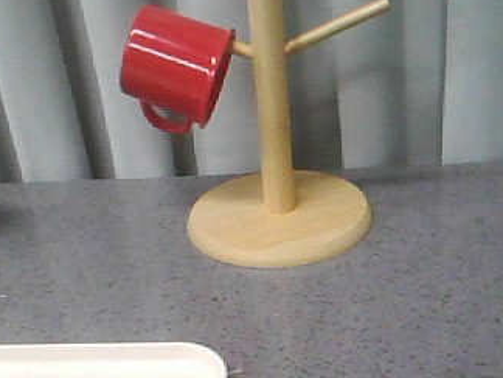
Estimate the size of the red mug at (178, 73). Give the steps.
Physical span ≈ 7.1 cm
Opposite edges: (123, 56), (220, 87)
Apparent span = √((220 - 123)² + (87 - 56)²) = 102 px
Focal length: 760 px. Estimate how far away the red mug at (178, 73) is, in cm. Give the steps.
Depth = focal length × physical span / apparent span = 760 × 7.1 / 102 = 52.9 cm
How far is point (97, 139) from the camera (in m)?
0.731
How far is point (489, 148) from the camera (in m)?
0.681
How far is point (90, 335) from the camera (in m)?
0.508
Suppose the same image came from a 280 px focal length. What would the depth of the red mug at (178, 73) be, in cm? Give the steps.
Depth = focal length × physical span / apparent span = 280 × 7.1 / 102 = 19.5 cm
